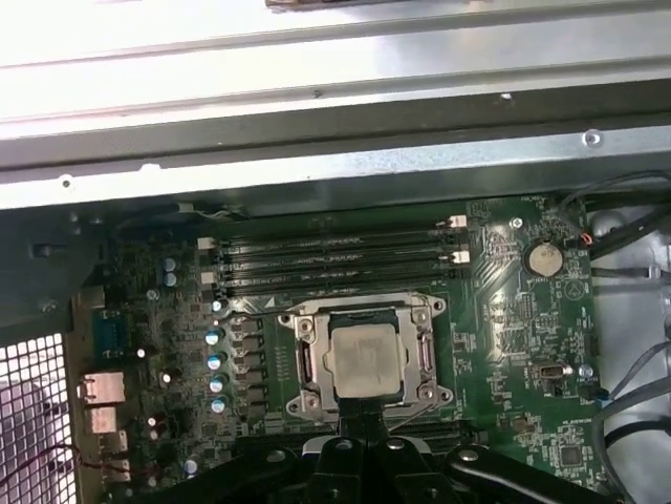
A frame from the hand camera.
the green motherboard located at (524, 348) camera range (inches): 10.0
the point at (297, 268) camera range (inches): 10.1
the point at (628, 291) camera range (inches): 10.5
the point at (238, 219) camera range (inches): 10.1
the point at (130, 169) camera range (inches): 4.3
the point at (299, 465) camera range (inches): 4.4
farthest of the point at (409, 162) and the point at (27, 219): point at (27, 219)
